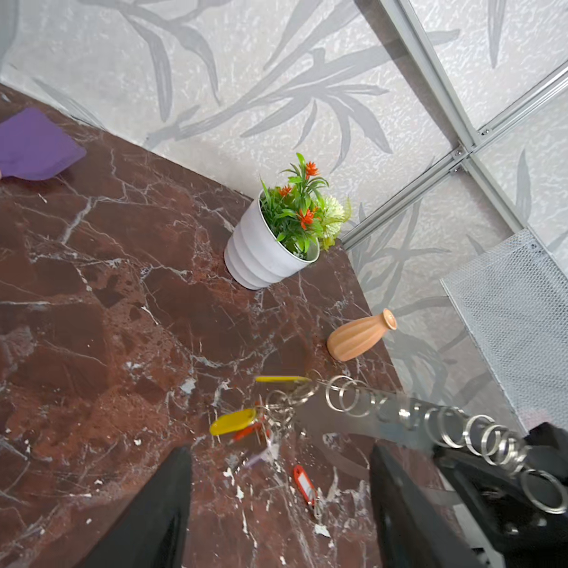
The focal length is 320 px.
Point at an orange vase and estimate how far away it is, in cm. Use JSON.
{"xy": [362, 332], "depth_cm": 56.3}
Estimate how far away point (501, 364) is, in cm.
65.4
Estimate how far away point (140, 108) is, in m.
0.501
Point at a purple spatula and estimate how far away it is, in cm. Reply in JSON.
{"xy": [33, 150], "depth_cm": 36.1}
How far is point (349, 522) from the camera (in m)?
0.441
